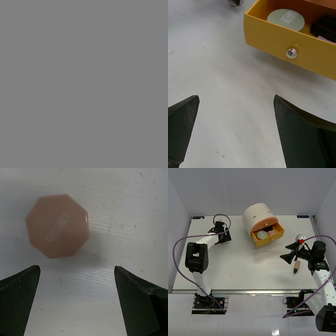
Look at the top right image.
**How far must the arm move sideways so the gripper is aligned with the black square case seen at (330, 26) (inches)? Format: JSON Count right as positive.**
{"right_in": 8}

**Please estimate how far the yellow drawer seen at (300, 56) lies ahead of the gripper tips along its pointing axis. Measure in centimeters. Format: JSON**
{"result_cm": 13}

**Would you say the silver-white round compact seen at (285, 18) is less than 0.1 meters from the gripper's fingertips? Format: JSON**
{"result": false}

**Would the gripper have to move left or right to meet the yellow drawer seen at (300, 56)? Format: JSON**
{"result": "right"}

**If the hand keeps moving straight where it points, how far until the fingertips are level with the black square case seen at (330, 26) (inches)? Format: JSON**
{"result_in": 8}

